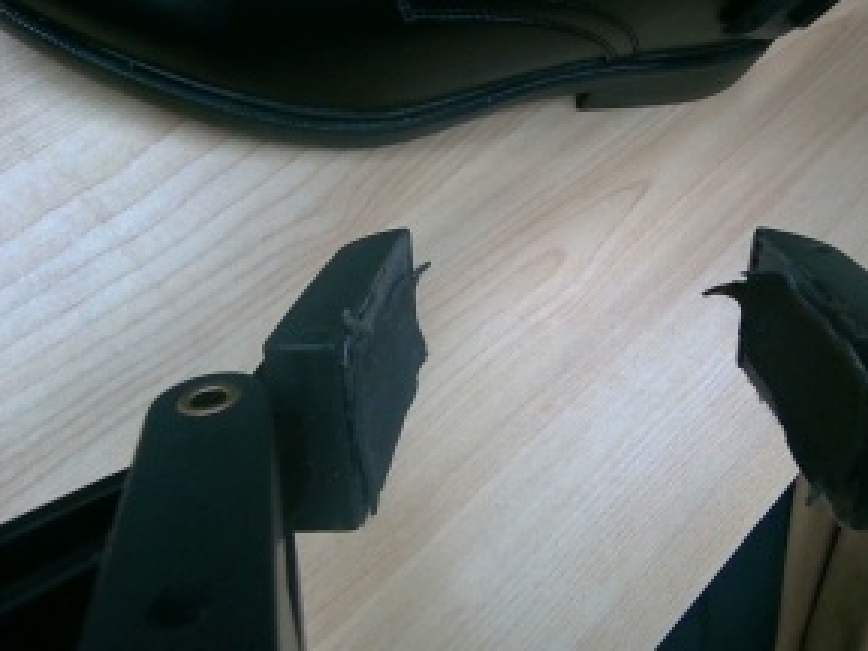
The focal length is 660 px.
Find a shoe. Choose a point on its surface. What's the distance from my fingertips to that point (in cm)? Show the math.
Where the fingertips would meet: pixel (589, 333), depth ≈ 11.4 cm
Shoe: pixel (339, 37), depth ≈ 19.5 cm
Ahead = object depth - fingertip depth = 19.5 - 11.4 = 8.1 cm
Right of the fingertips ≈ -6.8 cm
Down from the fingertips ≈ -8.3 cm
Straight-line distance = sqrt(ahead^2 + right^2 + down^2) = sqrt(8.1^2 + (-6.8)^2 + (-8.3)^2) = 13.4 cm
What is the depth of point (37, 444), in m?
0.192
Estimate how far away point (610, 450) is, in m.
0.239
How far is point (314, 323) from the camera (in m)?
0.081
